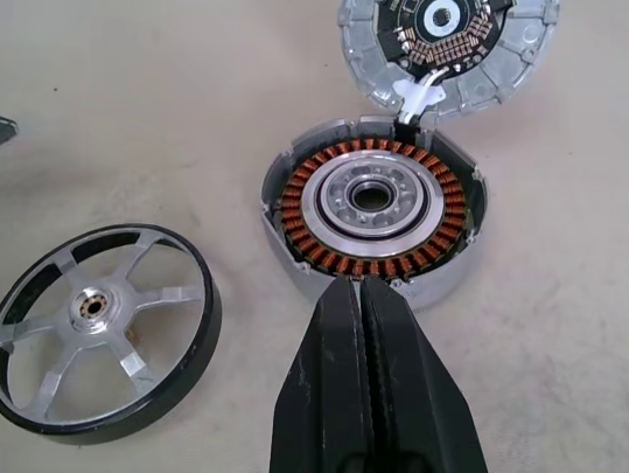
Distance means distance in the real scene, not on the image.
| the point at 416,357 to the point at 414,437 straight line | 0.013m. |
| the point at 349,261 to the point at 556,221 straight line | 0.100m. |
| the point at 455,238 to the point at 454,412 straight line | 0.115m. |
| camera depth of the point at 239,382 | 0.170m. |
